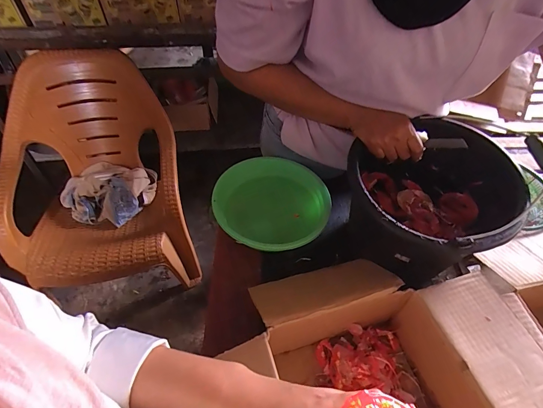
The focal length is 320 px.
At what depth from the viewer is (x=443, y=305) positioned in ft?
1.566

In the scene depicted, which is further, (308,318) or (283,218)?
(283,218)

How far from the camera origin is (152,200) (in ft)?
3.878

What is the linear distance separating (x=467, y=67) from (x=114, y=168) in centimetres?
120.3

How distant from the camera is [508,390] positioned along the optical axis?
40.6 cm

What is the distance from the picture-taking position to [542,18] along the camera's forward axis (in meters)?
0.415

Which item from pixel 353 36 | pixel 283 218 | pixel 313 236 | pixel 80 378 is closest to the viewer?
pixel 80 378

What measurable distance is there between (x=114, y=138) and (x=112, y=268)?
0.504 metres

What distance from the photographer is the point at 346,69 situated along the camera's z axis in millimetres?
451

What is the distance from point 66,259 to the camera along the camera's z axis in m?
1.039

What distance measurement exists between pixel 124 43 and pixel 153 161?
1.948 feet

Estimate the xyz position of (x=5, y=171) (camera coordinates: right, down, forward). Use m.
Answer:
(-0.883, -0.109, 1.076)

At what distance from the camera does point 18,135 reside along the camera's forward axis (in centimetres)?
116.8

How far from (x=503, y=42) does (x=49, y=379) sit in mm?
604

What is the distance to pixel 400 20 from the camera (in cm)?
39.8

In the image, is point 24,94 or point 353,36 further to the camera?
point 24,94

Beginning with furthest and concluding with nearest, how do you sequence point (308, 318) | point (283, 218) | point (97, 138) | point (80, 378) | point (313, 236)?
point (97, 138) → point (283, 218) → point (313, 236) → point (308, 318) → point (80, 378)

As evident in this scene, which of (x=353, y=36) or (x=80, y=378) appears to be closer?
(x=80, y=378)

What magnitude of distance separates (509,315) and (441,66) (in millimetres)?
367

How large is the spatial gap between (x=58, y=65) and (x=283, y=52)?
0.979 m

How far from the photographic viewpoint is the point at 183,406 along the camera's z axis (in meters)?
0.263

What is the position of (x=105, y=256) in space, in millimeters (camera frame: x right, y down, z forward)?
(-531, 168, 1037)

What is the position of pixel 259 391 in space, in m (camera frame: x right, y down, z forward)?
(-0.009, 0.142, 0.246)
